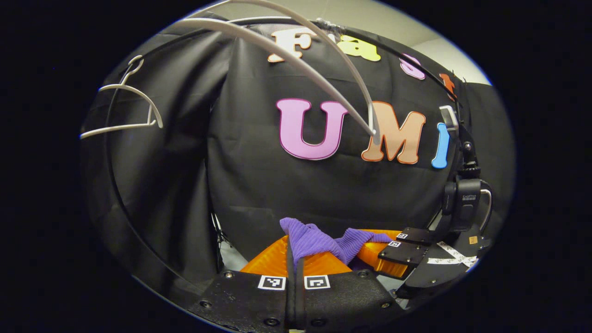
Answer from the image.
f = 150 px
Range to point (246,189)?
It's about 650 millimeters away.
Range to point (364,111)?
It's about 520 millimeters away.
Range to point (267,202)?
It's about 647 millimeters away.
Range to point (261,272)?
It's about 72 millimeters away.
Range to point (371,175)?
It's about 587 millimeters away.
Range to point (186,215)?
It's about 551 millimeters away.
